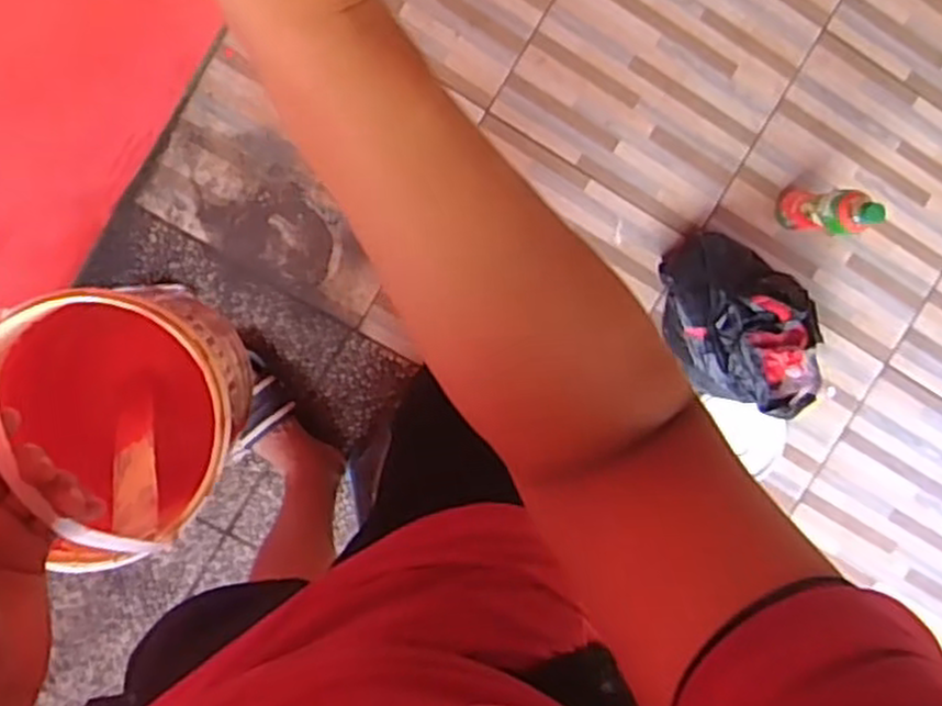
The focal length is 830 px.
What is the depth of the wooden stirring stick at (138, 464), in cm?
62.5
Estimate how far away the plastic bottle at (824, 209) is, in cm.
127.5
